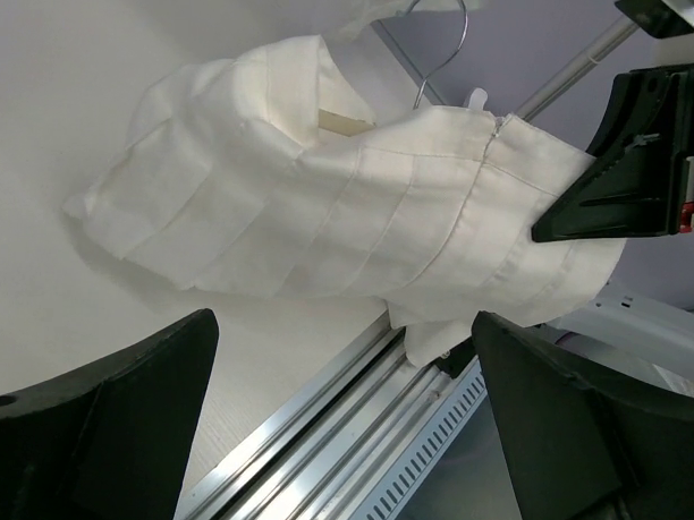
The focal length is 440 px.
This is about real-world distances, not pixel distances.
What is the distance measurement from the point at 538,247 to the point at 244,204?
0.202m

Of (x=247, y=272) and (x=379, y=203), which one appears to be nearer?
(x=379, y=203)

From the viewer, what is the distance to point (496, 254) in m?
0.299

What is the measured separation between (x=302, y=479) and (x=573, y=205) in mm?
356

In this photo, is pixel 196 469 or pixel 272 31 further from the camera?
pixel 272 31

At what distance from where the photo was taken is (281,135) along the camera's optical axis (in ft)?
0.863

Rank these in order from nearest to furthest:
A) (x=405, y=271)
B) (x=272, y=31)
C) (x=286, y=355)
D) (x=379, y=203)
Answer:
(x=379, y=203) → (x=405, y=271) → (x=286, y=355) → (x=272, y=31)

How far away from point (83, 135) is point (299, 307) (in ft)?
0.961

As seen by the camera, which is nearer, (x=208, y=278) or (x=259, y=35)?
(x=208, y=278)

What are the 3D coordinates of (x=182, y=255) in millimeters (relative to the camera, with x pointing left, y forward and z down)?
(129, 347, -3)

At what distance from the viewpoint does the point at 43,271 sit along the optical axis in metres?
0.408

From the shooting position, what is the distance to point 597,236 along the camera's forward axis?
28.5 cm

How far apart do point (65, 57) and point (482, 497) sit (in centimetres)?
69.3

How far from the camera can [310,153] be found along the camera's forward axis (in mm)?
263

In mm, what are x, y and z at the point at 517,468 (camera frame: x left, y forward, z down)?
(-44, 112, 54)

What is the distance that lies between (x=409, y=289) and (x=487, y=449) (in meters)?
0.325

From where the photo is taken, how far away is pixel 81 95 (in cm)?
48.0

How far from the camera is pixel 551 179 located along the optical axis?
0.284 meters

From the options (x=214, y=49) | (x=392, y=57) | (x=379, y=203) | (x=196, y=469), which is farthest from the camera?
(x=392, y=57)

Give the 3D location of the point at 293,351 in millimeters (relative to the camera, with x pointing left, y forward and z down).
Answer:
(59, 482, 100)

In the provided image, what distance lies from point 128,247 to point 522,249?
29.7 centimetres

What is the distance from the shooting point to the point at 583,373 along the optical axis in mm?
91

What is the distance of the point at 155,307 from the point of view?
0.438 m
